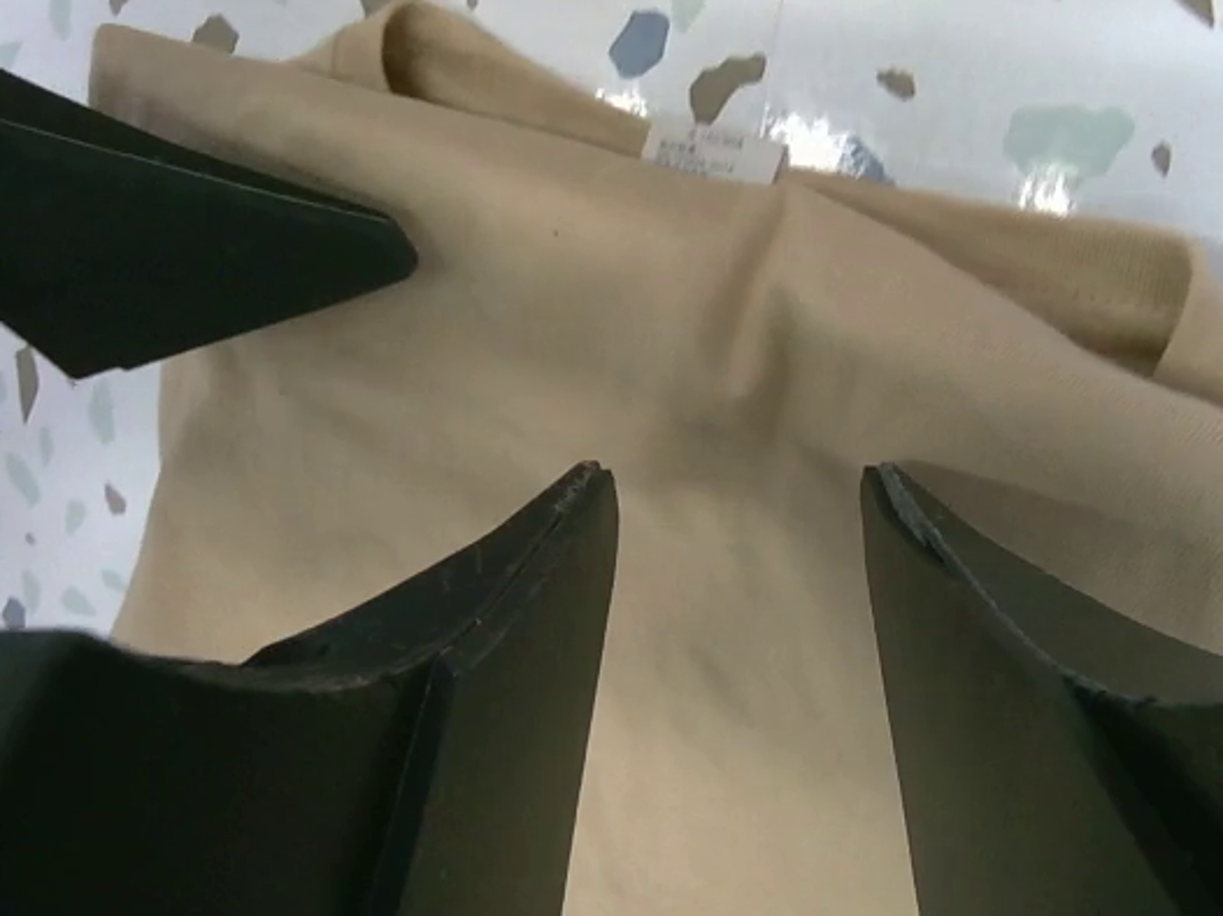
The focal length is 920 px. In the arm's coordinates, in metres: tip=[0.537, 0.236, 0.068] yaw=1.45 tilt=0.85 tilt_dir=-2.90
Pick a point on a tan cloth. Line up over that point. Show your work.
Tan cloth: at (738, 345)
Where the gripper would land: (783, 457)
Offset right in the picture ≈ -0.007 m
Offset up in the picture ≈ 0.020 m
Picture right, in the arm's axes = (cos(yaw), sin(yaw)) = (cos(1.45), sin(1.45)) = (0.121, 0.993)
Picture up, in the arm's axes = (-sin(yaw), cos(yaw)) = (-0.993, 0.121)
Move = offset right · picture right + offset up · picture up = -0.007 · (0.121, 0.993) + 0.020 · (-0.993, 0.121) = (-0.021, -0.005) m
Goal = tip + move = (0.537, 0.236) + (-0.021, -0.005) = (0.516, 0.231) m
Distance to move = √((-0.021)² + (-0.005)²) = 0.022 m
Already lined up (within 0.02 m)? 0.022 ≥ 0.02, so no
